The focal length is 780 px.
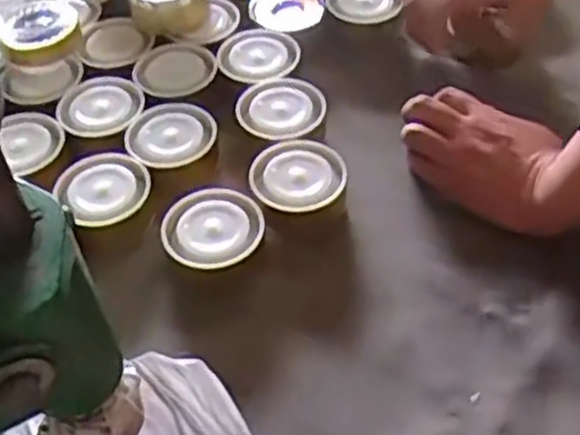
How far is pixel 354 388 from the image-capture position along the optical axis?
0.480 m

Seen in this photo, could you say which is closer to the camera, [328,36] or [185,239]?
[185,239]

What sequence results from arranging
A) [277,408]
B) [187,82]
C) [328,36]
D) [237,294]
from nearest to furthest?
1. [277,408]
2. [237,294]
3. [187,82]
4. [328,36]

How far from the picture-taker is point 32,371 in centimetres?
29.1

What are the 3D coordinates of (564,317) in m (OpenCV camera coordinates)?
(0.176, 0.064, 0.501)

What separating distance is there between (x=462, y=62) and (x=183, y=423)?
1.343 feet

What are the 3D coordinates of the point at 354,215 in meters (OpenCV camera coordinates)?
(0.047, -0.002, 0.567)

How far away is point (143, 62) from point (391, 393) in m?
0.345

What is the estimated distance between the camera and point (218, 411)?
0.435 meters

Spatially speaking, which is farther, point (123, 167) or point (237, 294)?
point (123, 167)

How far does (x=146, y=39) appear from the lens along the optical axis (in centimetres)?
67.7

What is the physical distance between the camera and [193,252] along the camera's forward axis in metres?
0.514

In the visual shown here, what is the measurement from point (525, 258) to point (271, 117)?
0.713 ft

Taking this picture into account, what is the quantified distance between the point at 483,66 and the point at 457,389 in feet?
1.047

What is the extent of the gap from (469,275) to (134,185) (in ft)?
0.792

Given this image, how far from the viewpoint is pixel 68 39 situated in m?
0.661

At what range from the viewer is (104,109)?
61.5 centimetres

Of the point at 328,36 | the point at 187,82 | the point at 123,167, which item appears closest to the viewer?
the point at 123,167

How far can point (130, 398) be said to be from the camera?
0.363m

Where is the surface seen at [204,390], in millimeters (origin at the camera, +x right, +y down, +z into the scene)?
(-49, 98, 445)

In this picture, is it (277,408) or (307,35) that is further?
(307,35)

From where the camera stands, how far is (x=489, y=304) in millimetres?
510

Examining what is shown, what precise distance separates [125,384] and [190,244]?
0.162 m
